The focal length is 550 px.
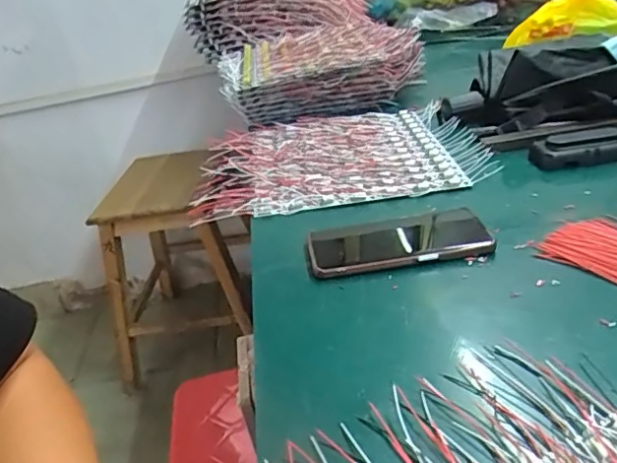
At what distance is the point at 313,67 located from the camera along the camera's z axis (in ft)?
2.873

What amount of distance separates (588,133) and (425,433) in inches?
17.07

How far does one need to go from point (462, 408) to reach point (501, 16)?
1.041m

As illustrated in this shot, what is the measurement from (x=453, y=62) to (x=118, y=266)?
35.31 inches

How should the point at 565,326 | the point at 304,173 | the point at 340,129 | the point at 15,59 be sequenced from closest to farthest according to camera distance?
the point at 565,326, the point at 304,173, the point at 340,129, the point at 15,59

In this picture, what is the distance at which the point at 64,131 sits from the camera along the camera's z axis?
61.11 inches

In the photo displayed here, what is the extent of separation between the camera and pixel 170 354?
4.938 feet

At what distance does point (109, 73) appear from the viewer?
4.978 feet

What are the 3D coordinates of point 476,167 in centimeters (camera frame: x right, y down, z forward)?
(19.3, -7.3, 62.5)

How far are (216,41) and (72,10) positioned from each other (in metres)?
0.527

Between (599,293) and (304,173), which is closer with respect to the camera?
(599,293)

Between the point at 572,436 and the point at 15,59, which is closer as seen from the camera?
the point at 572,436

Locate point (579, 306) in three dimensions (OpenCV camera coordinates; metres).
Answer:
(0.199, 0.055, 0.401)

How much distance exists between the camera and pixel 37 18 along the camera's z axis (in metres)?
1.466

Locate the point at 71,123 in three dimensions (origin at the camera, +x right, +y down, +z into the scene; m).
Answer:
(-0.665, -0.302, 1.549)

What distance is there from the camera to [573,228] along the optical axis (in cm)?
48.3

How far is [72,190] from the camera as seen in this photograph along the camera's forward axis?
1608 mm

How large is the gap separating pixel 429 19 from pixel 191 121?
0.646m

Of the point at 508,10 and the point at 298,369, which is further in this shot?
the point at 508,10

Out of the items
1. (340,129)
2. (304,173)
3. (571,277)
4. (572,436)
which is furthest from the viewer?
(340,129)

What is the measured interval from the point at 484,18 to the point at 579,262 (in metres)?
0.833

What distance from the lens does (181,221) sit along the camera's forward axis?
1.171 meters

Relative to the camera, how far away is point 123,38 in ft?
4.881
